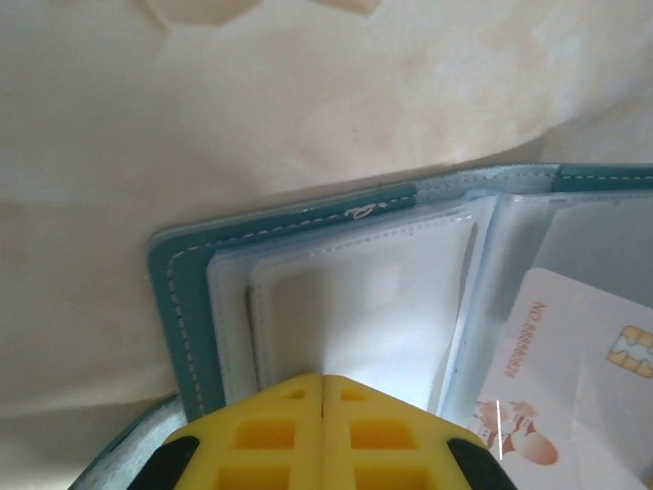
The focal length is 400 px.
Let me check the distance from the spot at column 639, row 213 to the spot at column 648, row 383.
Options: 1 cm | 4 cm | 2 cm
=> 4 cm
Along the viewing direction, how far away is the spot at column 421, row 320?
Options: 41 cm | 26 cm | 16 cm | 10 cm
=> 10 cm
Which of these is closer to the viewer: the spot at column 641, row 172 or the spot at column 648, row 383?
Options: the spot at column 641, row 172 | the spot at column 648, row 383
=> the spot at column 648, row 383
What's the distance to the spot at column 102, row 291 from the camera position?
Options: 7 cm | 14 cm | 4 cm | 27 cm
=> 7 cm
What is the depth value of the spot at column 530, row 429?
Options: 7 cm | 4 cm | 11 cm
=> 11 cm
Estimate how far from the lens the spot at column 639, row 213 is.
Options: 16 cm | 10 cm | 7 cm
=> 10 cm
